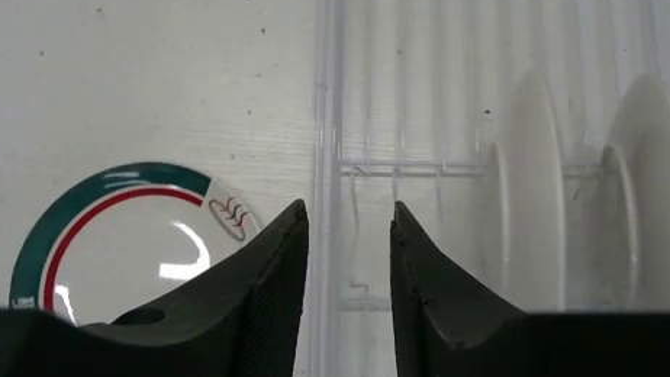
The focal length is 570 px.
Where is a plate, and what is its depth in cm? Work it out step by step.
Location: (141, 228)
Endpoints: (11, 294), (222, 186)
Size in the image = sqrt((222 - 11)^2 + (294 - 186)^2) = 237 px
True size: about 18.0 cm
Distance = focal length * true size / size in the image = 570 * 18.0 / 237 = 43.3 cm
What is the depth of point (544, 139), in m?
0.30
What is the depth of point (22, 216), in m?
0.46
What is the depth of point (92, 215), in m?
0.45
